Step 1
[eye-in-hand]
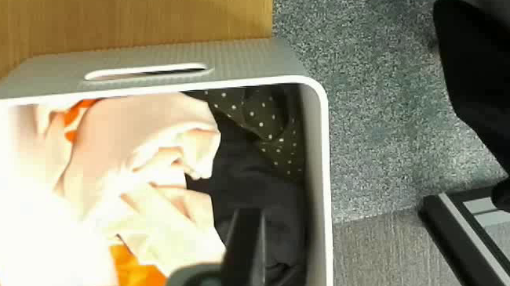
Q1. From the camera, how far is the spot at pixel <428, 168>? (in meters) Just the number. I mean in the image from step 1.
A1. 1.52

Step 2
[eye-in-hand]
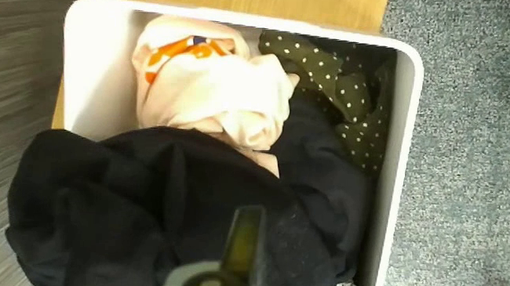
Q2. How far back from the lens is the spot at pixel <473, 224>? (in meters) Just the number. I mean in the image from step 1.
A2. 1.44

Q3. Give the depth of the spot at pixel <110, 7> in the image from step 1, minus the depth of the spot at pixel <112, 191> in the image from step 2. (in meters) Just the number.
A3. 0.10

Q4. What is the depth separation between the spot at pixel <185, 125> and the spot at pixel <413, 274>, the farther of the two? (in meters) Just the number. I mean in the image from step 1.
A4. 1.13

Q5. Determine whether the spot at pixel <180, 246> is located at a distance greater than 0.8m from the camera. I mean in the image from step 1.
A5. No.

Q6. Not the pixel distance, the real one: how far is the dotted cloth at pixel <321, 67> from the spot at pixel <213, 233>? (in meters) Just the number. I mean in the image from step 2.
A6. 0.19

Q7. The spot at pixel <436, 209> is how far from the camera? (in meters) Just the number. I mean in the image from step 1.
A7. 1.53

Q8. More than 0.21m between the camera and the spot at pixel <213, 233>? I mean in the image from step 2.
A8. Yes.

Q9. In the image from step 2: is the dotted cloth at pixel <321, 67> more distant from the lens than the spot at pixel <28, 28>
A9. No.

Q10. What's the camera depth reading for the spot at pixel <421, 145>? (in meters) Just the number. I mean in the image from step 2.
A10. 1.34

